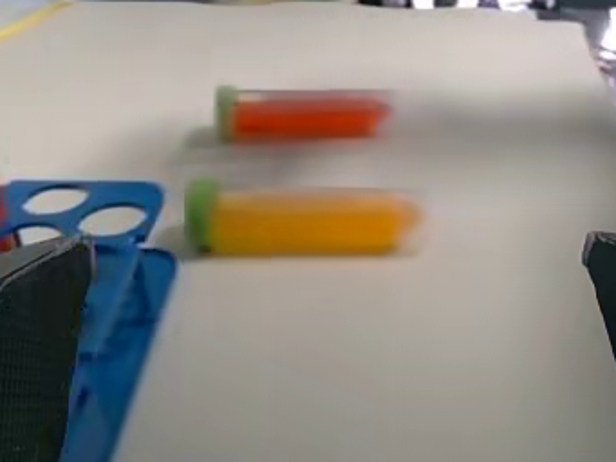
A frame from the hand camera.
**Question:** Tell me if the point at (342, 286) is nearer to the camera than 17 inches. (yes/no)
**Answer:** Yes.

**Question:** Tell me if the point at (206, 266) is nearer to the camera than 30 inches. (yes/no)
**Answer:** Yes.

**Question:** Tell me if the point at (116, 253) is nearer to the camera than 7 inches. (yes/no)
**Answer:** No.

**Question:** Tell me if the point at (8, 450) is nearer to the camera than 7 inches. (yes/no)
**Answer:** Yes.

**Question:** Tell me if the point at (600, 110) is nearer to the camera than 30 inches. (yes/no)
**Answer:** Yes.

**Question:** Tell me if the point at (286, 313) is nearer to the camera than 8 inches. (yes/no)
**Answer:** No.

